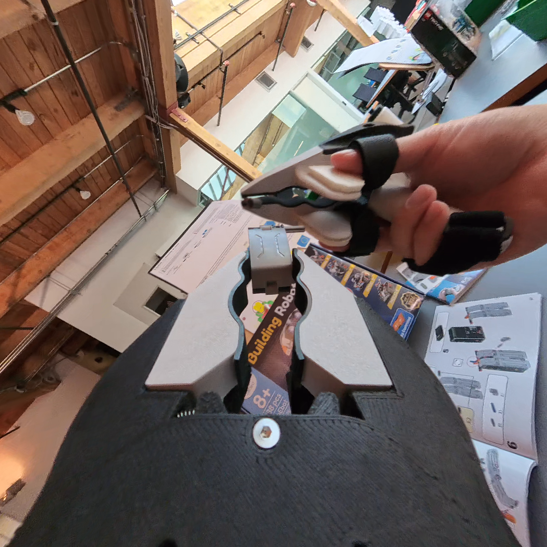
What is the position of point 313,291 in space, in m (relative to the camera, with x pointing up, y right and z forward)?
(-0.008, 0.017, 0.098)

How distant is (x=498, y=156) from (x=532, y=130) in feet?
0.047

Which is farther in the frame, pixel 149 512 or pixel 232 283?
pixel 232 283

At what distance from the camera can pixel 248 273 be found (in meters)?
0.128

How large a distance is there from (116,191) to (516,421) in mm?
4834

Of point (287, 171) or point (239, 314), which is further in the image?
point (287, 171)

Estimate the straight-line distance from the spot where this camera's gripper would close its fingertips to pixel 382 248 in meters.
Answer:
0.088

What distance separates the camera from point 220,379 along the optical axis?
2.71 inches

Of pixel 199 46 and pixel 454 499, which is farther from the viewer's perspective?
pixel 199 46

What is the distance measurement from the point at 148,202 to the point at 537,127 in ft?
17.063

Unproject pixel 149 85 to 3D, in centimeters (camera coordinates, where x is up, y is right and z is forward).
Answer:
(220.7, -145.6, 270.0)

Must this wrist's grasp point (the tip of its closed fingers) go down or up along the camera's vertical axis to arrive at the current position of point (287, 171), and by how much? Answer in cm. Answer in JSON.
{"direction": "up", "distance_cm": 5.7}

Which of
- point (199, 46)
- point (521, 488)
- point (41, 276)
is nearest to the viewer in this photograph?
point (521, 488)

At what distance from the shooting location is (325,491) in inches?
1.66

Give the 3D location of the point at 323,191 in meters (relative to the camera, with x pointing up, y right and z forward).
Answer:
(0.051, 0.031, 0.144)

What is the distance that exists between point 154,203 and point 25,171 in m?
1.894

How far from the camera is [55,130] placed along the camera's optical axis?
249.4 centimetres

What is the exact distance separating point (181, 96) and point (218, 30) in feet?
3.772

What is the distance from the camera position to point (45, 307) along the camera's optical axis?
366.8cm

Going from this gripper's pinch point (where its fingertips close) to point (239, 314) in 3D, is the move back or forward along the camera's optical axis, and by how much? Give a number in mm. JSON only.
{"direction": "back", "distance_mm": 48}

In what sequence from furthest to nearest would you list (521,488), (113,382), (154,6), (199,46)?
(199,46), (154,6), (521,488), (113,382)

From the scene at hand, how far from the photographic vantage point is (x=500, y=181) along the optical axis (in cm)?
12.2

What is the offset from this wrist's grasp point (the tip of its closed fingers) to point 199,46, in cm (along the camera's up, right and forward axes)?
(338.6, -110.4, 329.1)

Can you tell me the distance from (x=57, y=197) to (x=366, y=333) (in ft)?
13.867

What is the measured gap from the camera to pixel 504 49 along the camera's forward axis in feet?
2.297

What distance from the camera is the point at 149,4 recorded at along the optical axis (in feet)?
6.625

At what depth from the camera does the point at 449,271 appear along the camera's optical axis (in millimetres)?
135
